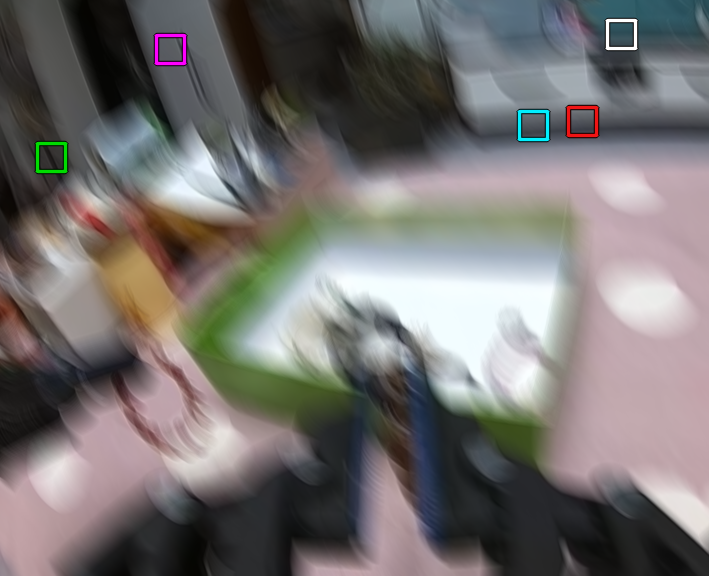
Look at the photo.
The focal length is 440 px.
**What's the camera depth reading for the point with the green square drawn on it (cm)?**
The point with the green square drawn on it sits about 322 centimetres away.

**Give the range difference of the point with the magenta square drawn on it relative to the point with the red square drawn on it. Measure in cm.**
95 centimetres farther.

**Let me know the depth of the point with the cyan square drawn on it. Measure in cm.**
It's roughly 172 centimetres from the lens.

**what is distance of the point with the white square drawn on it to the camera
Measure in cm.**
It's about 148 centimetres away.

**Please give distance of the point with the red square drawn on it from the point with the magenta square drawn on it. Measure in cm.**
I get 267 centimetres.

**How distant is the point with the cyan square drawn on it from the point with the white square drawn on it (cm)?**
Looks like 66 centimetres.

